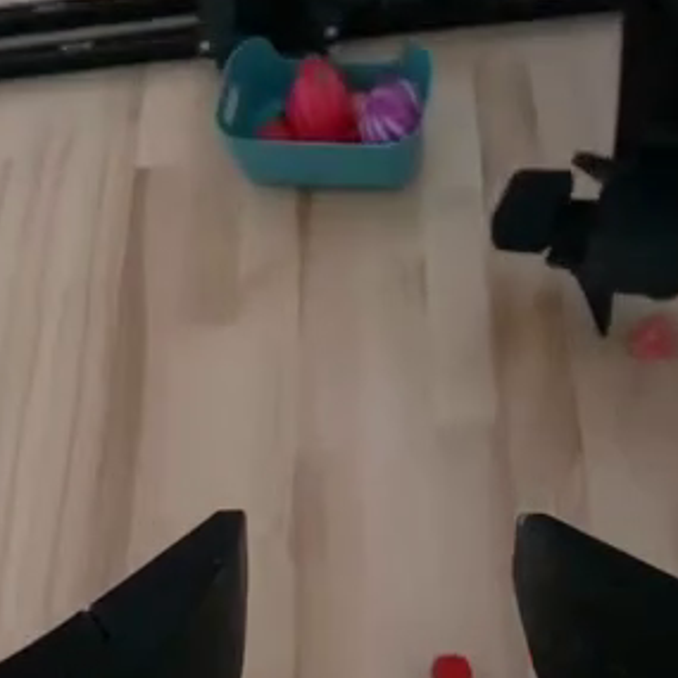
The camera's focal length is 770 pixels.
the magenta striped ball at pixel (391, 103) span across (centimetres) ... 4
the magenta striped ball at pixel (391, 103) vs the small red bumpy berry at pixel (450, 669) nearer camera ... small red bumpy berry
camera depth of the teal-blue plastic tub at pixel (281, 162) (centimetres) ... 58
